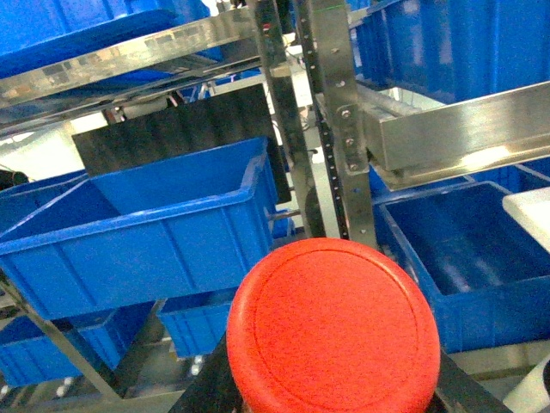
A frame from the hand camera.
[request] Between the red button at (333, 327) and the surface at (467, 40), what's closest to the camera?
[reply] the red button at (333, 327)
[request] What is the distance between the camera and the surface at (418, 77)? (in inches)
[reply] 24.5 inches
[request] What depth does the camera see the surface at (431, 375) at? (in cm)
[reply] 6.1 centimeters
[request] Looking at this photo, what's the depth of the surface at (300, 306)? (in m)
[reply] 0.066 meters
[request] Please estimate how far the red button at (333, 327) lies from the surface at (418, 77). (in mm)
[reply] 658 millimeters
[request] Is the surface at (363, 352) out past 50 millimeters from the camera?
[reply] yes
